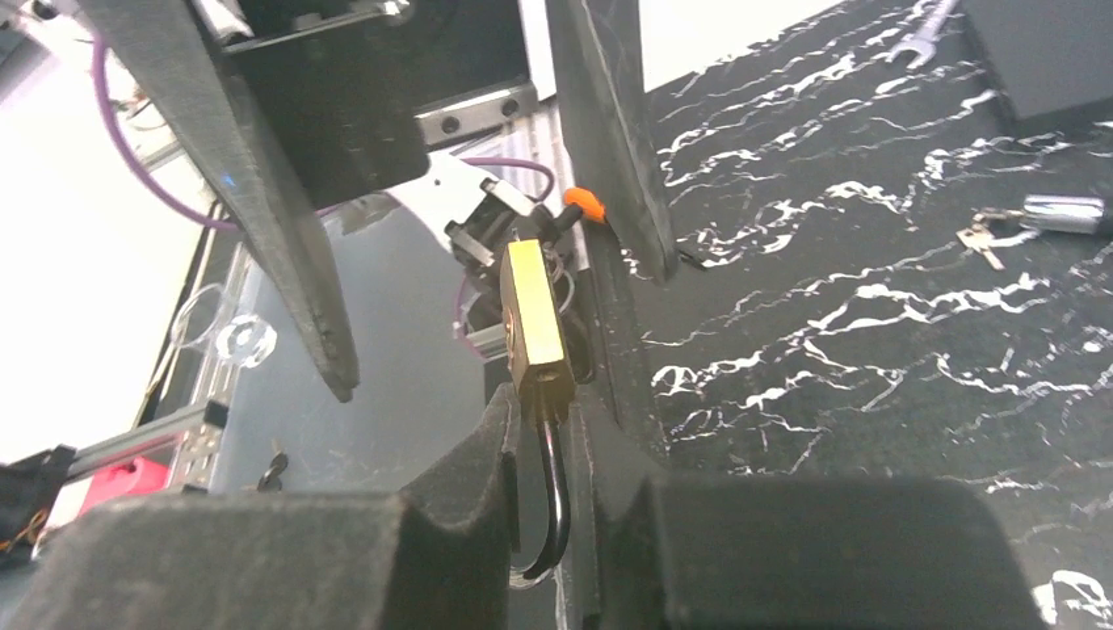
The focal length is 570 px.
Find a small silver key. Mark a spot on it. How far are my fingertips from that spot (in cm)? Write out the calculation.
Where the fingertips would meet: pixel (527, 388), depth: about 14.9 cm
Small silver key: pixel (975, 236), depth: about 42.2 cm
Forward = object depth - fingertip depth = 42.2 - 14.9 = 27.3 cm
Right of the fingertips: about 32.1 cm
Down from the fingertips: about -8.0 cm
Distance = sqrt(forward^2 + right^2 + down^2) = sqrt(27.3^2 + 32.1^2 + (-8.0)^2) = 42.9 cm
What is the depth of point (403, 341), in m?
0.643
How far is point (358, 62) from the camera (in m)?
0.153
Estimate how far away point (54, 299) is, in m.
1.657
